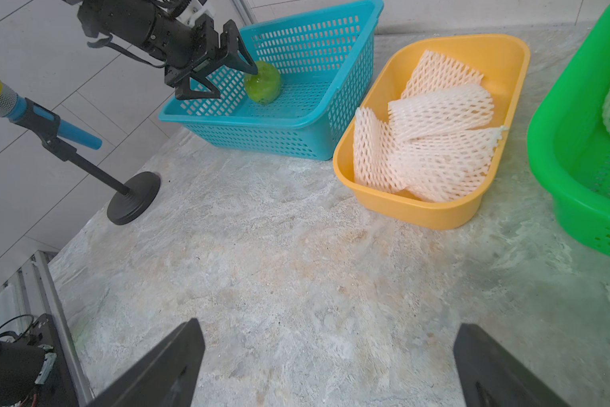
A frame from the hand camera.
**Question:** Under 0.3 m from my fingertips to the yellow bin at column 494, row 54? Answer yes or no.
**Answer:** No.

